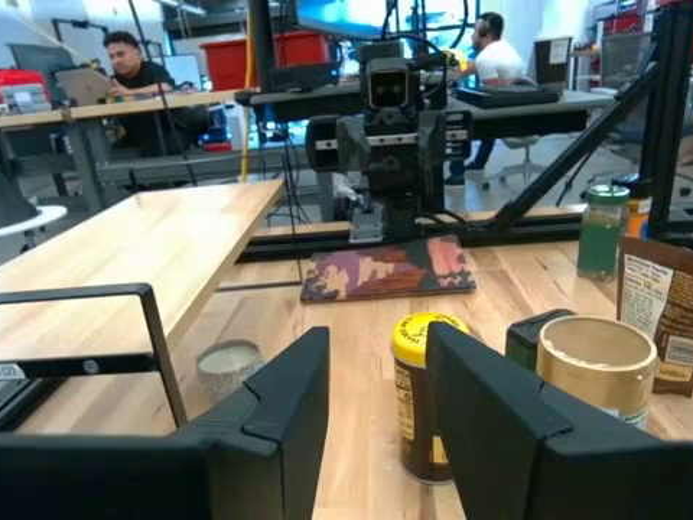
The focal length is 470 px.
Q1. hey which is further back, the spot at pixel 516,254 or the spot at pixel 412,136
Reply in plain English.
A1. Of the spot at pixel 516,254 and the spot at pixel 412,136, the one sitting further away is the spot at pixel 516,254.

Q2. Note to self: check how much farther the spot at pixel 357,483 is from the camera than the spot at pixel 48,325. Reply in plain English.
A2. From the camera, the spot at pixel 357,483 is more distant than the spot at pixel 48,325 by 58 millimeters.

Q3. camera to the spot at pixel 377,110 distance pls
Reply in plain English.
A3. The distance between the camera and the spot at pixel 377,110 comes out to 545 millimeters.

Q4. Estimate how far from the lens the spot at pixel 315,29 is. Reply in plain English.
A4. The spot at pixel 315,29 appears at a camera distance of 994 millimeters.

